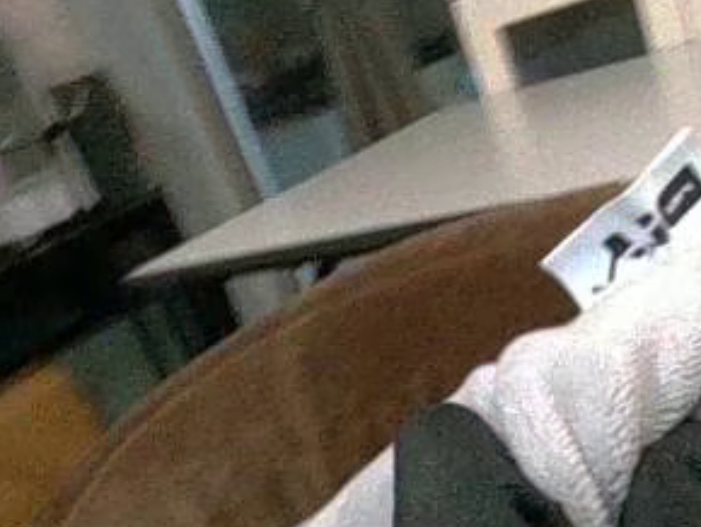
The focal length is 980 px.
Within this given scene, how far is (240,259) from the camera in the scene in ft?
3.348

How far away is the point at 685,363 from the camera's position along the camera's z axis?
9.0cm

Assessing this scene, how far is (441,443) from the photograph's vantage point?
0.273ft

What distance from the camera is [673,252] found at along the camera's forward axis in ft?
0.340

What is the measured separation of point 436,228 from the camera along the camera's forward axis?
0.852 metres

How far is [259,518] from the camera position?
0.731m

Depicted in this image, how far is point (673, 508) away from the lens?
0.072 meters

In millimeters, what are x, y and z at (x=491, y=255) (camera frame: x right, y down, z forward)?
(101, -6, 699)

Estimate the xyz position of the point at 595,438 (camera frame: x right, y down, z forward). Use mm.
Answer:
(21, 15, 83)

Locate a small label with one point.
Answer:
(653, 223)

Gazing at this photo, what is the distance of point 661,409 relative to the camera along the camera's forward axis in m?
0.086
